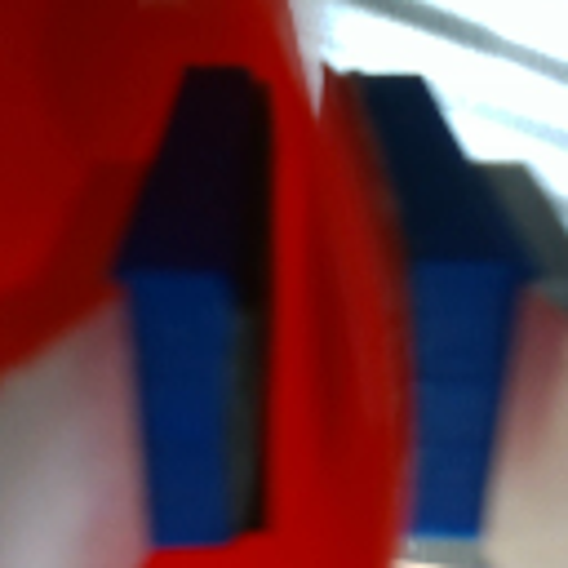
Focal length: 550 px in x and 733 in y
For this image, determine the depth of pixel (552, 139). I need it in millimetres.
237 millimetres from the camera.
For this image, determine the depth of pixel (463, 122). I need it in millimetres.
230 millimetres from the camera.
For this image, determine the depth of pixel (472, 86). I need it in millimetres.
225 millimetres from the camera.
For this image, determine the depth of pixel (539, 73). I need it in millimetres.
226 millimetres from the camera.
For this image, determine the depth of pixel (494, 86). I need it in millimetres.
226 millimetres from the camera.
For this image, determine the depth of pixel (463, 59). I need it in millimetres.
221 millimetres from the camera.
